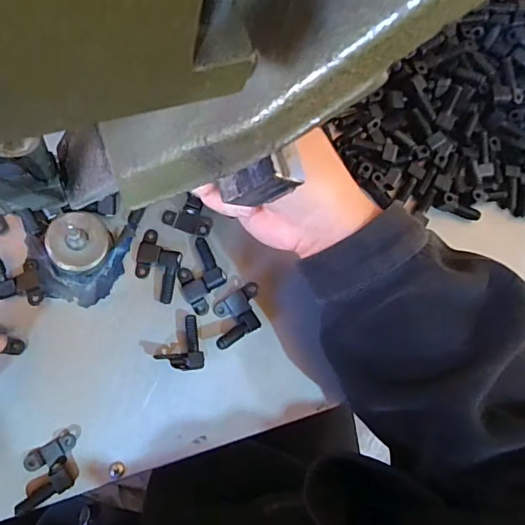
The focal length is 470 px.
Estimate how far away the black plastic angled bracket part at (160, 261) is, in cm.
32.1
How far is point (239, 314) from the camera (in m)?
0.310
